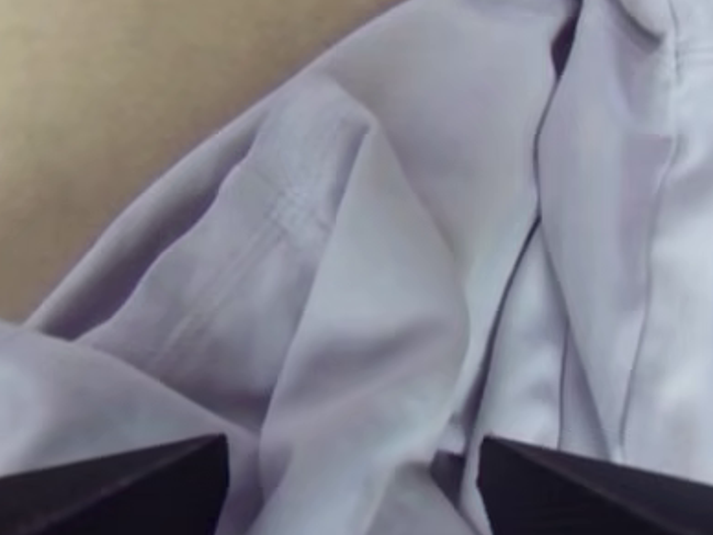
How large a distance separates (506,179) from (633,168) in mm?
35

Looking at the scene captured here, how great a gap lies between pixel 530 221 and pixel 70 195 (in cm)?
12.3

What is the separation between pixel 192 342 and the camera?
0.128 m

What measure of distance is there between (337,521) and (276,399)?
0.027 meters

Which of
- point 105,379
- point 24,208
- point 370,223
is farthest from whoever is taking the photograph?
point 24,208

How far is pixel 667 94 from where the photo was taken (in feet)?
0.519

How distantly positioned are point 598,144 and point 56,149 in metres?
0.148

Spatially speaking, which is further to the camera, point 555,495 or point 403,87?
point 403,87

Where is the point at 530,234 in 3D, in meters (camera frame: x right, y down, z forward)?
(0.046, -0.009, 0.166)

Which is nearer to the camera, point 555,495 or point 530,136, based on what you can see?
point 555,495

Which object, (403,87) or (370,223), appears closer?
(370,223)

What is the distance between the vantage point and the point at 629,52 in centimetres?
16.8

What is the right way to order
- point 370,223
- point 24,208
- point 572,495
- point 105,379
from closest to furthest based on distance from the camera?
point 572,495, point 105,379, point 370,223, point 24,208

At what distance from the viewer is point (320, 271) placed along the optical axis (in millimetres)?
129

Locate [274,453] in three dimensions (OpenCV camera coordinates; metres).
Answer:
(-0.016, 0.036, 0.118)

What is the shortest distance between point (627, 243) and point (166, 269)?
0.111 meters

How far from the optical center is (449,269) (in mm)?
136

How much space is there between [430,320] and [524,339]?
4.1 cm

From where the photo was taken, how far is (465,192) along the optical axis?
15.7cm

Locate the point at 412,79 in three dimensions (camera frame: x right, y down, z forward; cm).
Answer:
(1.5, -4.9, 16.0)

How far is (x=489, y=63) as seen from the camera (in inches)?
6.54

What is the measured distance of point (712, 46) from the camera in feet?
0.527

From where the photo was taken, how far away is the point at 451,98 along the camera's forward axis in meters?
0.160
